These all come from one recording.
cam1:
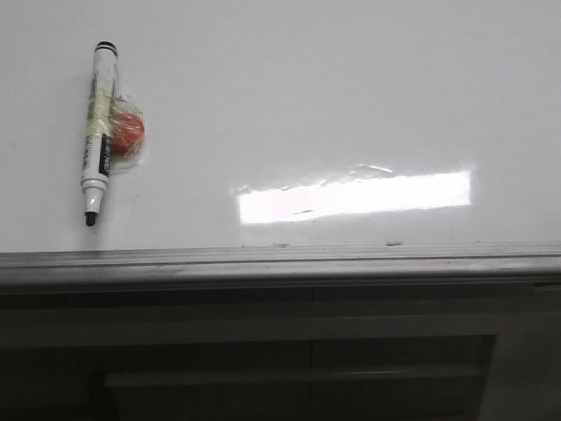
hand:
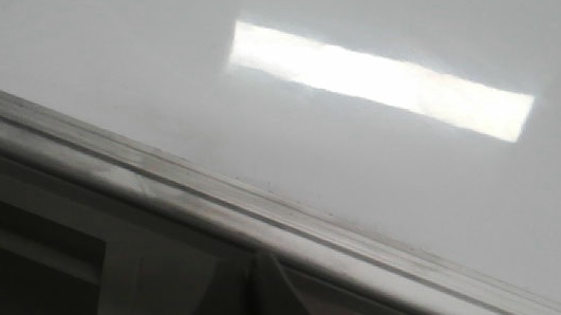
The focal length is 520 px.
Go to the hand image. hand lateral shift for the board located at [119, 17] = left: 5.1 cm
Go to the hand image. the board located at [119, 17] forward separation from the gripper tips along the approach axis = 11.6 cm
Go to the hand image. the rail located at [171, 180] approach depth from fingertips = 7.6 cm
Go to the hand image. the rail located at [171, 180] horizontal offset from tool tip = left: 2.8 cm
